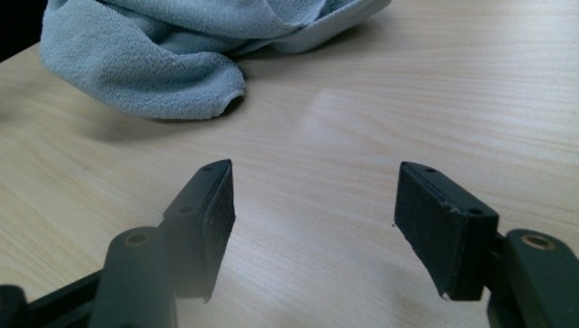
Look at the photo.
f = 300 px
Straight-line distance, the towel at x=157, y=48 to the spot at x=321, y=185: 0.163 m.
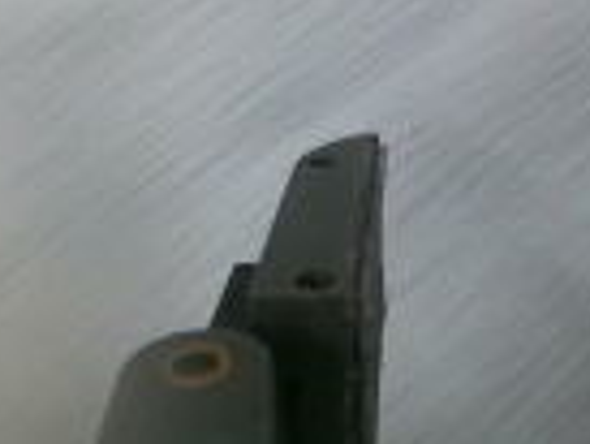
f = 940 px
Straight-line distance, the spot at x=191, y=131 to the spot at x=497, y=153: 0.058 m.
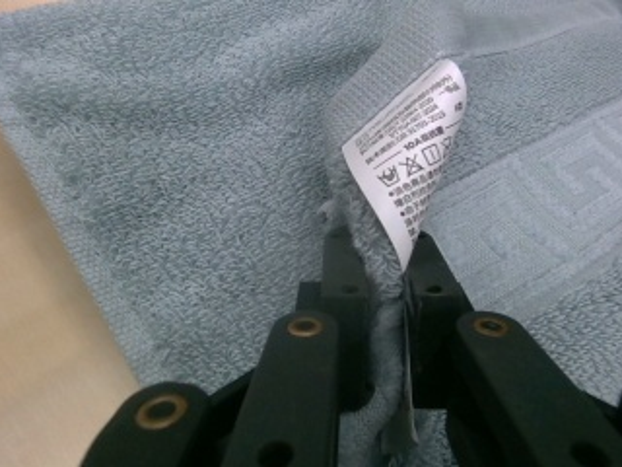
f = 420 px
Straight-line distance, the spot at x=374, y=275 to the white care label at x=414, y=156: 0.029 m.
